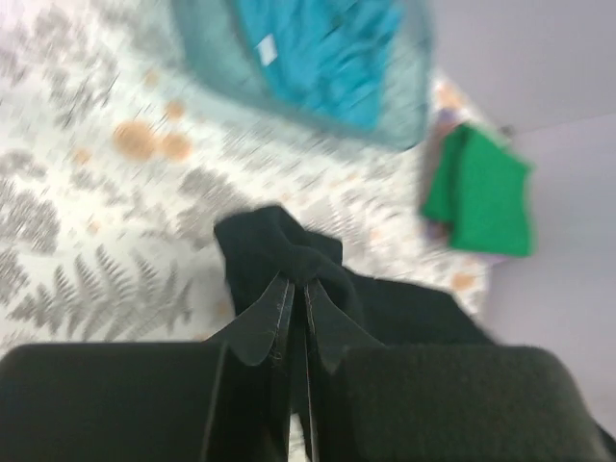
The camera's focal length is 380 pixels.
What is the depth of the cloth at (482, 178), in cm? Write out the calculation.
True size ≈ 19.3 cm
Edges: (474, 251), (487, 137)
Size in pixels = √((487 - 474)² + (251 - 137)²) = 115 px
Depth = focal length × true size / size in pixels = 380 × 19.3 / 115 = 63.8 cm
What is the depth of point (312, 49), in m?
0.483
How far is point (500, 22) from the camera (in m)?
0.606
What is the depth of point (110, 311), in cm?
35.6
